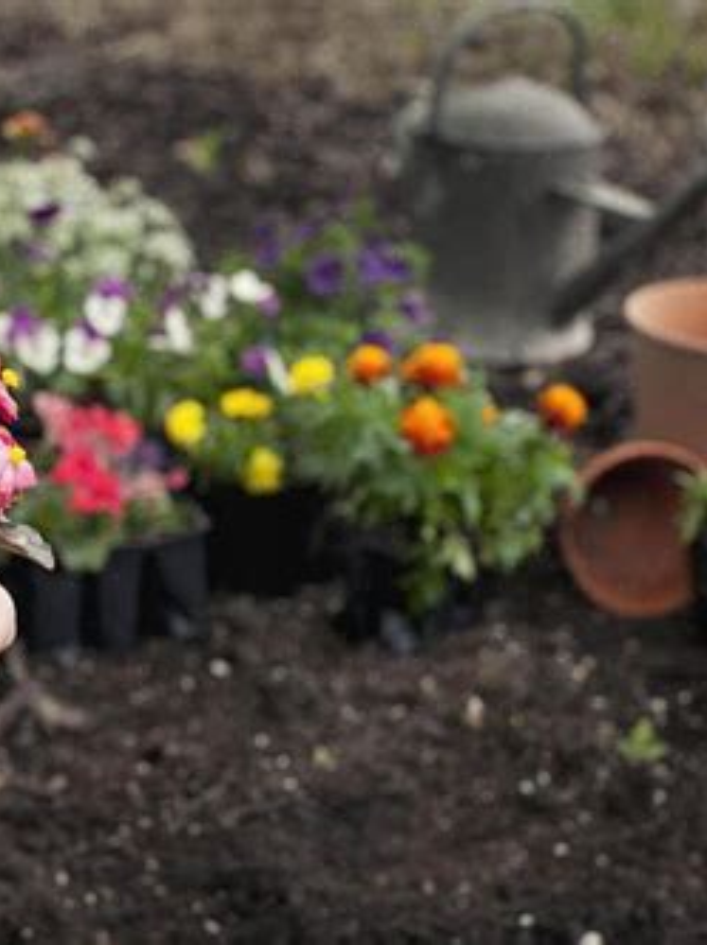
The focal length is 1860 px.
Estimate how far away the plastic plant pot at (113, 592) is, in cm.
253.3
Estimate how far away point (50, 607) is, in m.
2.506
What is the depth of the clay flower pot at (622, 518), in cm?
275.2
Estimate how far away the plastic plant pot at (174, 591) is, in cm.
256.8
